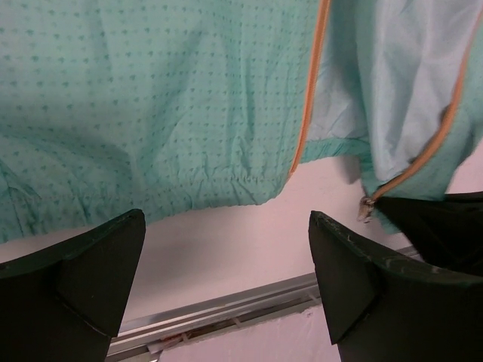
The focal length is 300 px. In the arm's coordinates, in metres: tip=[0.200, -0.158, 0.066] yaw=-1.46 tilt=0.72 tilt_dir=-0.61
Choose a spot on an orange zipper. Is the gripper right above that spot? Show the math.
Orange zipper: at (322, 15)
Going straight down, the gripper lands at: (192, 188)
Error right in the picture: about 0.099 m
Error up in the picture: about 0.104 m
Picture right, in the arm's axes = (cos(yaw), sin(yaw)) = (cos(-1.46), sin(-1.46)) = (0.111, -0.994)
Picture up, in the arm's axes = (-sin(yaw), cos(yaw)) = (0.994, 0.111)
Move = error right * picture right + error up * picture up = 0.099 * (0.111, -0.994) + 0.104 * (0.994, 0.111) = (0.114, -0.087) m
Target = tip + move = (0.200, -0.158) + (0.114, -0.087) = (0.314, -0.245) m
Distance to move = sqrt(0.114^2 + (-0.087)^2) = 0.143 m
Lined up (within 0.02 m)? 0.143 >= 0.02, so no
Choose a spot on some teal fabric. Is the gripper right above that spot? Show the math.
Teal fabric: at (158, 107)
Going straight down, the gripper lands at: (192, 188)
Error right in the picture: about -0.018 m
Error up in the picture: about 0.051 m
Picture right, in the arm's axes = (cos(yaw), sin(yaw)) = (cos(-1.46), sin(-1.46)) = (0.111, -0.994)
Picture up, in the arm's axes = (-sin(yaw), cos(yaw)) = (0.994, 0.111)
Move = error right * picture right + error up * picture up = -0.018 * (0.111, -0.994) + 0.051 * (0.994, 0.111) = (0.049, 0.024) m
Target = tip + move = (0.200, -0.158) + (0.049, 0.024) = (0.249, -0.134) m
Distance to move = sqrt(0.049^2 + 0.024^2) = 0.055 m
Lined up (within 0.02 m)? 0.055 >= 0.02, so no
